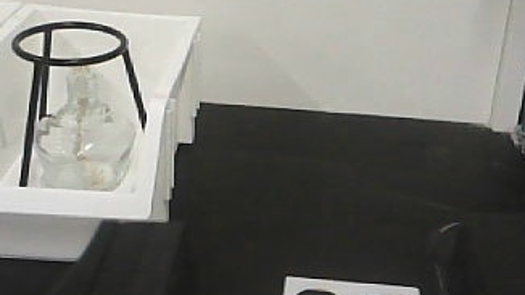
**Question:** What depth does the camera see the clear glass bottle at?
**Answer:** 23.7 inches

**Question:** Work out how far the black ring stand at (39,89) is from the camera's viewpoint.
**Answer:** 22.2 inches

